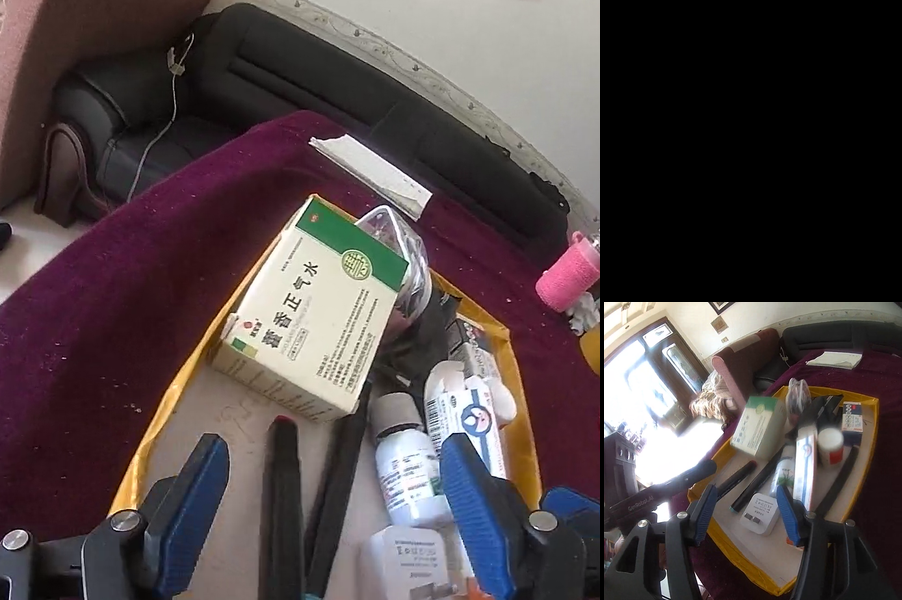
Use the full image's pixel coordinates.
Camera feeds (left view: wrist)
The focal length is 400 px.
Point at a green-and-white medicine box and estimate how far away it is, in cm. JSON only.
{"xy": [310, 317], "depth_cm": 18.8}
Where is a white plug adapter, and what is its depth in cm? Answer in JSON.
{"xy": [411, 577], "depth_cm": 15.2}
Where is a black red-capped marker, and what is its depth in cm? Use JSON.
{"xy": [282, 558], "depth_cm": 12.8}
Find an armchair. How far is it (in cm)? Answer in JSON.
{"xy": [70, 64], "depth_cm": 76.8}
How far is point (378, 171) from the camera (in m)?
0.584
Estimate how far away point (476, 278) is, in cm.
51.7
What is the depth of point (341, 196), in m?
0.447
